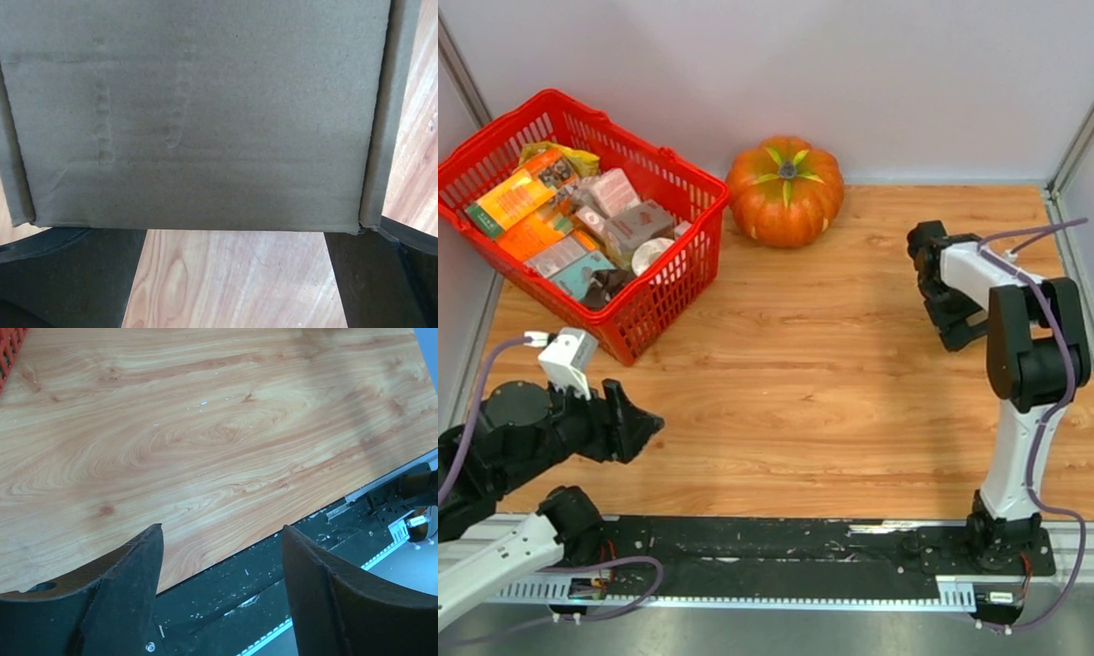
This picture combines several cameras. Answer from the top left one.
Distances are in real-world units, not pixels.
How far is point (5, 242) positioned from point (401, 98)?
203 millimetres

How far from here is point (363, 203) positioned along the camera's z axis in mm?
82

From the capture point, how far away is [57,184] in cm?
8.7

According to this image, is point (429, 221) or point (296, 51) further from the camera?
point (429, 221)

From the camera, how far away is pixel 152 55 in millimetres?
72

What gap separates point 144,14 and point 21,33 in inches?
1.18

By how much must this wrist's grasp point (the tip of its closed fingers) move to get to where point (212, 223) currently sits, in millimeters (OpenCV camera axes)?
(-6, 0, -62)

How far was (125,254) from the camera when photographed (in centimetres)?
11.7

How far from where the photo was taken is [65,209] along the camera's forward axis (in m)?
0.090

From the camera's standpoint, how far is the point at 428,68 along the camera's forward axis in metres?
0.127

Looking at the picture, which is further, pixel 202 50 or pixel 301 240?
pixel 301 240

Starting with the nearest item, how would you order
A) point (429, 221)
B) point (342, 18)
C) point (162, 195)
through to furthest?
point (342, 18) → point (162, 195) → point (429, 221)

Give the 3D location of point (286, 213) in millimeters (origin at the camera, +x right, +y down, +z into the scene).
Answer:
(20, 14, 85)

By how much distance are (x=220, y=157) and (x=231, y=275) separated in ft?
0.357

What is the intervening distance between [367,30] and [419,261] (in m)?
0.056

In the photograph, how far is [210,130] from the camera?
78 mm

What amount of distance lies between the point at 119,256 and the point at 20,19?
0.263 feet

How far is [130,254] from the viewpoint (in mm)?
123

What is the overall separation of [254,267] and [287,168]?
10.2 centimetres

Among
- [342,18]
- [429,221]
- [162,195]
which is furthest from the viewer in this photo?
[429,221]

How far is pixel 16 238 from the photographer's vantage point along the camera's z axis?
6.69 inches

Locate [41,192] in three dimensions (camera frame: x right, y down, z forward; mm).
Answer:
(-51, 8, 88)

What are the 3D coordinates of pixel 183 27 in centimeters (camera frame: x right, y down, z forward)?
(-0.8, -3.2, 6.9)

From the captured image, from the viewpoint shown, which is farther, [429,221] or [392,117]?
[429,221]

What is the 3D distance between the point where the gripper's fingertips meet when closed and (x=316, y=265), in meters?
0.066

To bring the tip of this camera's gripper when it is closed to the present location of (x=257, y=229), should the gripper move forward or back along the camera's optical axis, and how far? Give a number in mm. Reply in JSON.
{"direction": "back", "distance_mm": 62}

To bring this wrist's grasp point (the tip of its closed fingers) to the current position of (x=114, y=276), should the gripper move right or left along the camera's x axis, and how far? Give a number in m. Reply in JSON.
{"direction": "left", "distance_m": 0.041}
